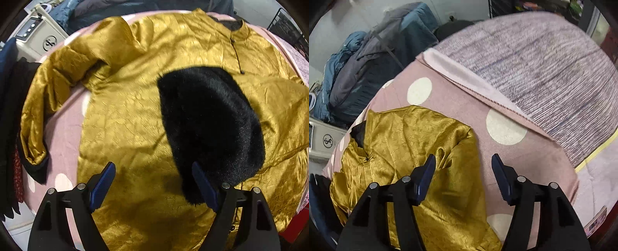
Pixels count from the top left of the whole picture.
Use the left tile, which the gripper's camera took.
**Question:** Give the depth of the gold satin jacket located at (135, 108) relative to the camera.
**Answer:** That's 15.7 centimetres.

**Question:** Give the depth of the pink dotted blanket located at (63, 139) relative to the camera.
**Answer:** That's 19.3 centimetres.

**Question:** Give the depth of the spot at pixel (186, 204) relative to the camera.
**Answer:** That's 13.2 centimetres.

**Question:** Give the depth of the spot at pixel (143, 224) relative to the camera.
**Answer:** That's 13.1 centimetres.

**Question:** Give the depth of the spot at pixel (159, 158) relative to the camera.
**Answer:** That's 14.6 centimetres.

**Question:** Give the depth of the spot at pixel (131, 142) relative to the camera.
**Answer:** That's 14.9 centimetres.

